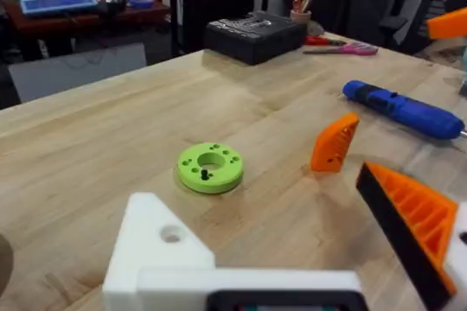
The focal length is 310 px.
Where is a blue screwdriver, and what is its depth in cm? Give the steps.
Pixel: (403, 109)
Edge pixels: (398, 122), (407, 97)
Size in the image = √((407 - 398)² + (122 - 97)²) = 27 px
True size ≈ 4.6 cm
Depth = focal length × true size / size in the image = 310 × 4.6 / 27 = 52.8 cm
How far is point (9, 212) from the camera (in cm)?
36.9
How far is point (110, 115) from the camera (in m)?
0.547
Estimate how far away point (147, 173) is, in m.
0.433
